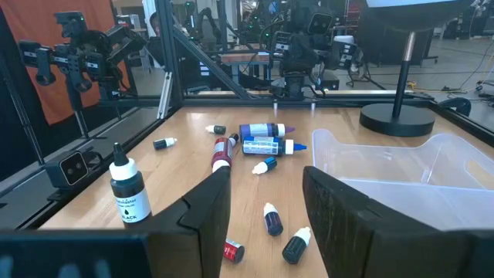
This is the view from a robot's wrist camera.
If a tool sweeps the small dark bottle at <127, 181> rightward in the camera image, does the small dark bottle at <127, 181> get closer to the tiny bottle at <272, 216>? yes
Which side of the tiny bottle at <272, 216>, left or right as the camera sees it, would you poke so that it slides farther from the small dark bottle at <127, 181>? left
